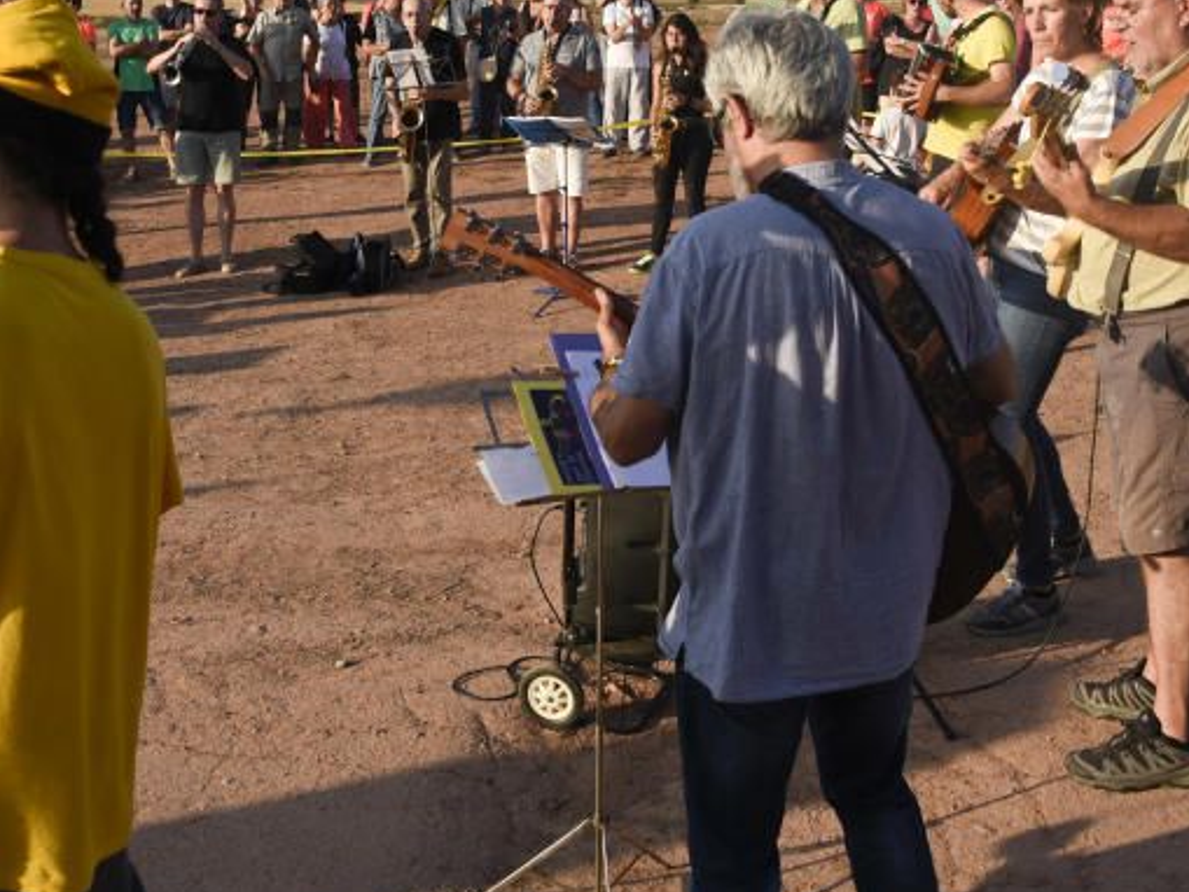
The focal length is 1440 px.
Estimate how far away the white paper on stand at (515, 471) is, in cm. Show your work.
Edges: (474, 452), (554, 498)
Actual size ≈ 23.4 cm
Size in the image = √((554 - 474)² + (498 - 452)²) = 92 px
Distance = focal length × actual size / size in the image = 1440 × 23.4 / 92 = 366.3 cm
